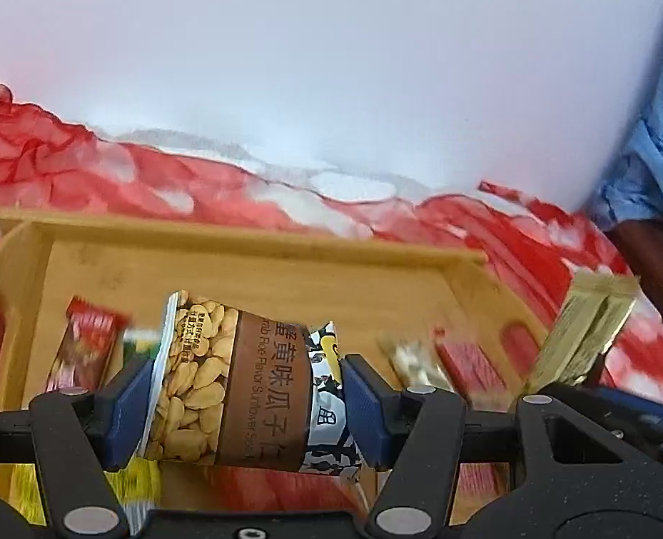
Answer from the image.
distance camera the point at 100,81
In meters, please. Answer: 0.508
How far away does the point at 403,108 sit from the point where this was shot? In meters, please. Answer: 0.613
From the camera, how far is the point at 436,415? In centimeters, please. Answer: 9.4
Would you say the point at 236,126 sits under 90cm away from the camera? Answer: yes
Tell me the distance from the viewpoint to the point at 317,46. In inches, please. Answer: 21.2
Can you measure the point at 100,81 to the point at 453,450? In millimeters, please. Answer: 552
